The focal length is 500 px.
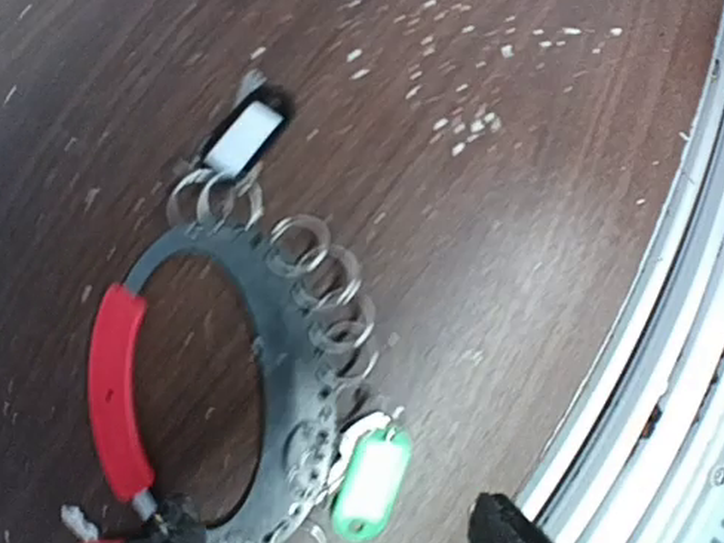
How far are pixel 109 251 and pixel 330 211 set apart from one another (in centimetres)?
8.9

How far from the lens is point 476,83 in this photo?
8.35 inches

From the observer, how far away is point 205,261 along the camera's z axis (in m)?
0.183

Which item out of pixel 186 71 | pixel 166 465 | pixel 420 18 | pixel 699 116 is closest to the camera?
pixel 166 465

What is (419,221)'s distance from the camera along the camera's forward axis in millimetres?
199

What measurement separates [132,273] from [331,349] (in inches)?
3.21

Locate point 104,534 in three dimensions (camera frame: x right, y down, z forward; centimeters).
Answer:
(-10.2, 10.7, 16.3)

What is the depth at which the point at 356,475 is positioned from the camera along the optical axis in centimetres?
17.9

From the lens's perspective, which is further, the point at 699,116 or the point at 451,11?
the point at 699,116

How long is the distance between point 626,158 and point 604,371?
10.5cm

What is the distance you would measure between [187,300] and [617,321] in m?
0.186

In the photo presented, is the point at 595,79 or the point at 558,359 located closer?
the point at 558,359

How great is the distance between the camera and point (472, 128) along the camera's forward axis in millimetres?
208

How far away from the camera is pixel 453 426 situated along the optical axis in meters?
0.191

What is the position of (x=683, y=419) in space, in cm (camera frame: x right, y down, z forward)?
(16.2, 7.4, 21.0)

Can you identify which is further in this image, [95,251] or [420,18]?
[420,18]

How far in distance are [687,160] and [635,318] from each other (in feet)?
0.317

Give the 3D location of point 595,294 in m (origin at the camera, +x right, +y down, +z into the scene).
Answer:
(0.105, 0.011, 0.209)

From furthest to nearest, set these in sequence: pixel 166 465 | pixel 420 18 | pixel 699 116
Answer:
pixel 699 116 → pixel 420 18 → pixel 166 465

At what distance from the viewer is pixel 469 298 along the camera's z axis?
0.198m

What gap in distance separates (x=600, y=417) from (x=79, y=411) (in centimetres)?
22.1

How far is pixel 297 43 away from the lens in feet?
0.659

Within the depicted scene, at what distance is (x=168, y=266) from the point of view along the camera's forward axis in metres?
0.181
